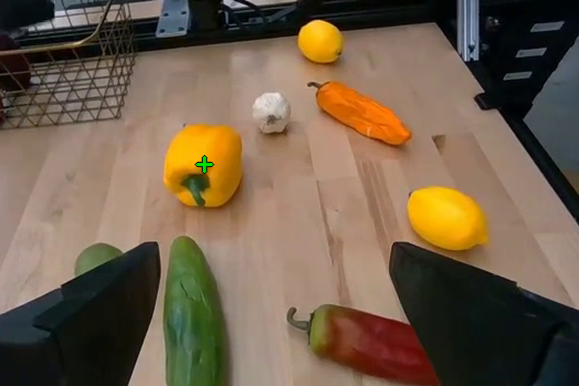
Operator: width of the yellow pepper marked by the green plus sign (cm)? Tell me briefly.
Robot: Around 7.5 cm across.
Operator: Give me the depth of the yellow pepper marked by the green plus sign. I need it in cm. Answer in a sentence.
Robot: Its depth is about 33.0 cm.
